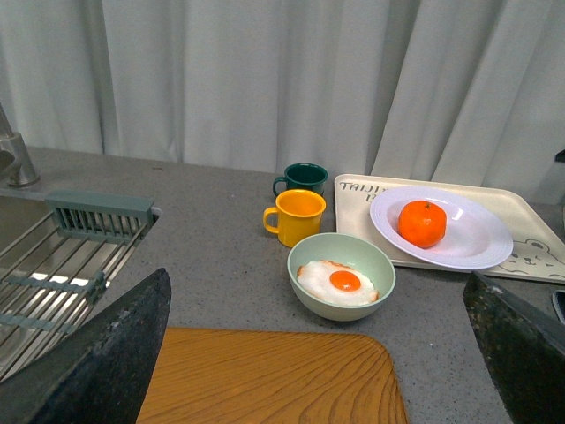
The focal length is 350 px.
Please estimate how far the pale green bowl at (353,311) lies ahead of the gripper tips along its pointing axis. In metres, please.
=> 0.207
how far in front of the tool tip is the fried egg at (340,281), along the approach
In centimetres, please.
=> 27.4
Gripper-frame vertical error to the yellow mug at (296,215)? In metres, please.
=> down 0.185
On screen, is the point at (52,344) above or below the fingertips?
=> below
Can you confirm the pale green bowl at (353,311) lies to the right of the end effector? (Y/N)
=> Y
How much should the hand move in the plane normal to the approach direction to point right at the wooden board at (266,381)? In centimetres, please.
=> left 2.6; down 24.7
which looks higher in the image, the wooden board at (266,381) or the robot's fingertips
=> the robot's fingertips
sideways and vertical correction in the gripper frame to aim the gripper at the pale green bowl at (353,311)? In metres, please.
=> right 0.069; down 0.219
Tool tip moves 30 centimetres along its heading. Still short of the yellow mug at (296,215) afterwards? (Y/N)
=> Y
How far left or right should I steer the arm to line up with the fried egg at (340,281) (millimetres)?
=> right 65
